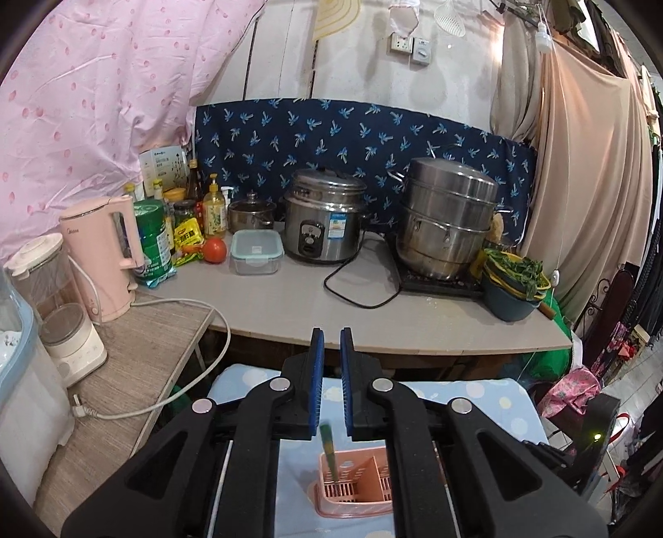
Looking through the camera, the navy cloth at (352, 133) is about 83.4 cm away.
Comparing the grey desk at (332, 306) and point (521, 139), the smaller distance from the camera belongs to the grey desk at (332, 306).
Seen from the camera, point (152, 276) lies at a depth of 54.8 cm.
For point (194, 112) versus point (464, 385), closer to the camera is point (464, 385).
The camera is separated from point (261, 294) by 61.2 cm.
The depth at point (305, 66) is 79.6 cm.
